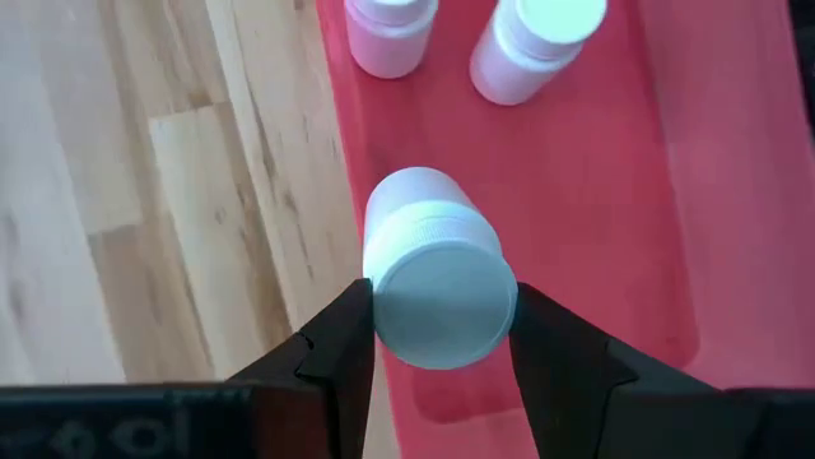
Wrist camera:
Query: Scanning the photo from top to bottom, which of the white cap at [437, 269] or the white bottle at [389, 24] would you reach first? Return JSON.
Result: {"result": "the white bottle"}
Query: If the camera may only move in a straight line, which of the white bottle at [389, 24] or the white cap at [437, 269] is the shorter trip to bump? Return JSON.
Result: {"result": "the white cap"}
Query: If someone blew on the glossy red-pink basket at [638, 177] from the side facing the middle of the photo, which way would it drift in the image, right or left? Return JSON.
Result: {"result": "right"}
